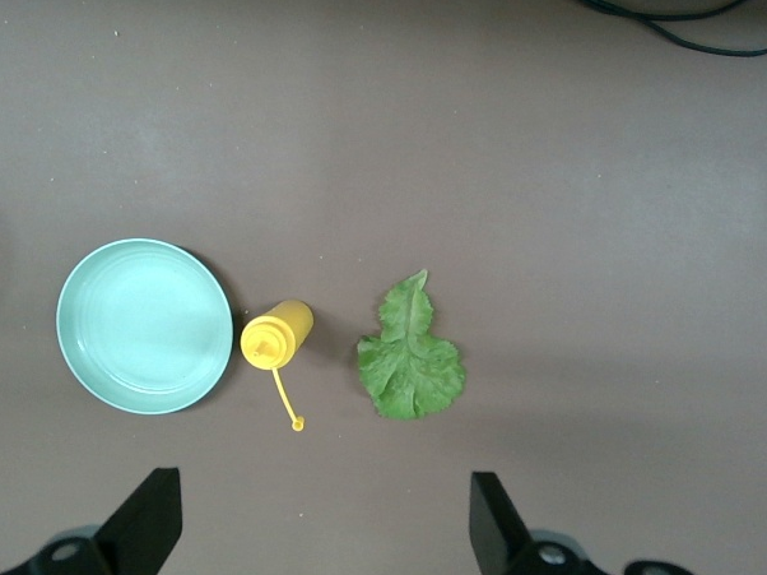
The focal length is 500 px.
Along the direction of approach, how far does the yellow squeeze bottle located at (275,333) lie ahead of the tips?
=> approx. 25.4 cm
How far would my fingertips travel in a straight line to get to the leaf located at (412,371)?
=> approx. 40.2 cm
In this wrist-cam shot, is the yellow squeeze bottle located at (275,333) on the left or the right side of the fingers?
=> left
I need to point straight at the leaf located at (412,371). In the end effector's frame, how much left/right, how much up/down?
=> 7.1 cm to the right, 6.3 cm down
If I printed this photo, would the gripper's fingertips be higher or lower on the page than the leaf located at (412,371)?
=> lower
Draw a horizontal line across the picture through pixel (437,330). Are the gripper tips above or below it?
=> below
